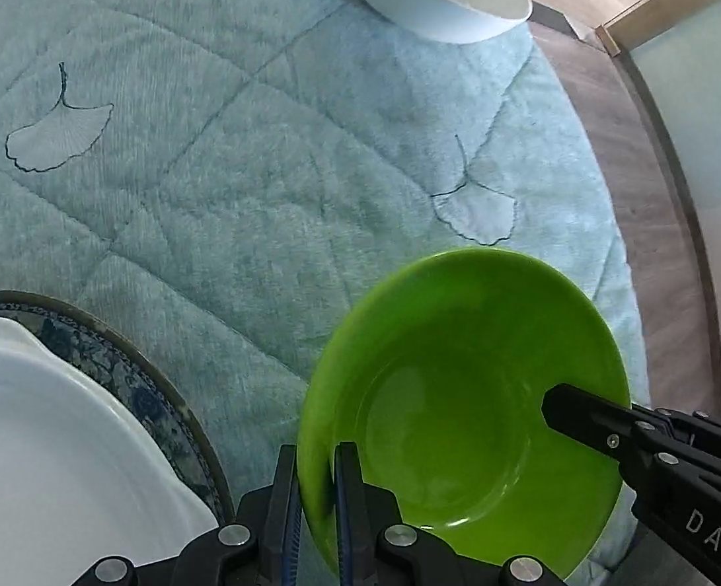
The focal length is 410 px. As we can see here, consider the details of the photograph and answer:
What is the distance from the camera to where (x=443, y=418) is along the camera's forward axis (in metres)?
0.141

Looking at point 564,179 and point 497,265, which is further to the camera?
point 564,179

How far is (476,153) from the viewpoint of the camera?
0.617 ft

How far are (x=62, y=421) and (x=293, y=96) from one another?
15.5 cm

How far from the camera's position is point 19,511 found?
91mm

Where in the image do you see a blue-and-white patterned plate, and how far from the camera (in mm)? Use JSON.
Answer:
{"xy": [110, 347], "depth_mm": 113}

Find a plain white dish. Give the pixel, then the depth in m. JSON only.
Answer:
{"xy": [10, 472], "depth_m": 0.093}

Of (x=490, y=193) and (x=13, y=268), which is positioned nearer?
(x=13, y=268)

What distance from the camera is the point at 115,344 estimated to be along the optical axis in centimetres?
11.4

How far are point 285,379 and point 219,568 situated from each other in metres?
0.086

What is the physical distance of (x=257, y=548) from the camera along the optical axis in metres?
0.066

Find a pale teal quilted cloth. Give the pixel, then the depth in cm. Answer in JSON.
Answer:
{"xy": [203, 155], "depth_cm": 14.1}

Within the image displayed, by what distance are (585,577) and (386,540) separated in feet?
0.731

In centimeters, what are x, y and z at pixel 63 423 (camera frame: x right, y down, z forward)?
(-9.8, 4.0, 10.2)

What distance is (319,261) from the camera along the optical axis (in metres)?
0.151

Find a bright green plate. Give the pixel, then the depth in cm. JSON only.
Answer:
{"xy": [461, 413], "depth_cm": 14.3}

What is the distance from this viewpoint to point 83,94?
0.415ft

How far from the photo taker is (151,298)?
0.418ft

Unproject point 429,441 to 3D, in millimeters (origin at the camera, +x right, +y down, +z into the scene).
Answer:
(26, 53, 139)

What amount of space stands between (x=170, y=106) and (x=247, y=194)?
0.173 feet
